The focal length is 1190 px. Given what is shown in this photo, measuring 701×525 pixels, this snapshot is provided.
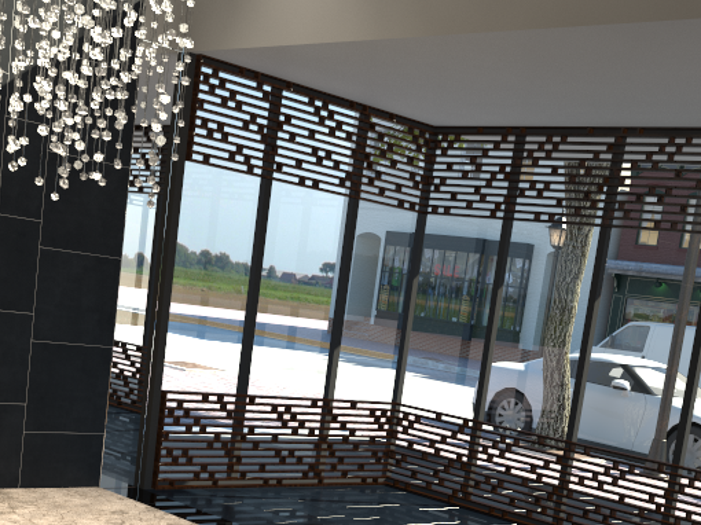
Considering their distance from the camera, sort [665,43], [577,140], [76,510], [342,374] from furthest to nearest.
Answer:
[342,374] > [577,140] > [76,510] > [665,43]

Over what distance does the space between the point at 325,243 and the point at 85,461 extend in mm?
2414

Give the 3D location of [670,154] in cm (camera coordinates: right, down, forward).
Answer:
(207, -68, 787)

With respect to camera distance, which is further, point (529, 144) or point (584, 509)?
point (529, 144)

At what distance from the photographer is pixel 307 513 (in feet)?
25.4

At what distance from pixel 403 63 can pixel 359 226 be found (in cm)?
207

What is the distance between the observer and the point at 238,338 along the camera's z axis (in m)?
8.38

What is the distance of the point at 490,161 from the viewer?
9068 millimetres

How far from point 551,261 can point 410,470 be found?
198 cm

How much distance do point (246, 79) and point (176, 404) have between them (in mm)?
2177

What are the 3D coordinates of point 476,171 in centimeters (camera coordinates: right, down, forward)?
(93, -65, 905)

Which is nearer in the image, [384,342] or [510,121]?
[510,121]

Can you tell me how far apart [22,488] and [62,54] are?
2680 mm

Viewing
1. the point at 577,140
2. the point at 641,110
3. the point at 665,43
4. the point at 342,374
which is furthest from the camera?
the point at 342,374

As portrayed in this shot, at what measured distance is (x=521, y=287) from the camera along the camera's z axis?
869 cm

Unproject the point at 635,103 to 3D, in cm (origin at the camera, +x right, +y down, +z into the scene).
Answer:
(170, -92, 731)

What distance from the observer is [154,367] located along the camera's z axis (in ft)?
25.8

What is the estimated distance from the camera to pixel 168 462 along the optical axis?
7937mm

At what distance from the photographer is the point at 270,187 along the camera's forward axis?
841 cm

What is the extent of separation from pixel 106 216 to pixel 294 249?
1535 mm

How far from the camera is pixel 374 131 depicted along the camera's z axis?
8974 millimetres

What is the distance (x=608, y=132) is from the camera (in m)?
8.31
